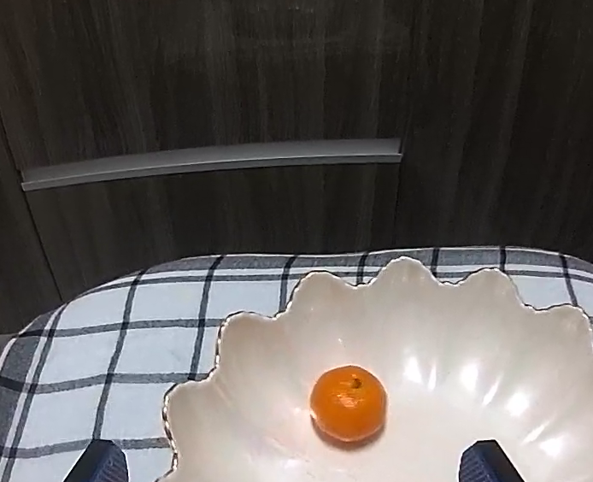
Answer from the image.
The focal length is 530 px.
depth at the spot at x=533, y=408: 11.9 in.
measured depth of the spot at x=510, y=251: 17.8 in.
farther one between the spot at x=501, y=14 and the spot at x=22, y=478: The spot at x=501, y=14.
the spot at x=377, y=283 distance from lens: 13.4 in.
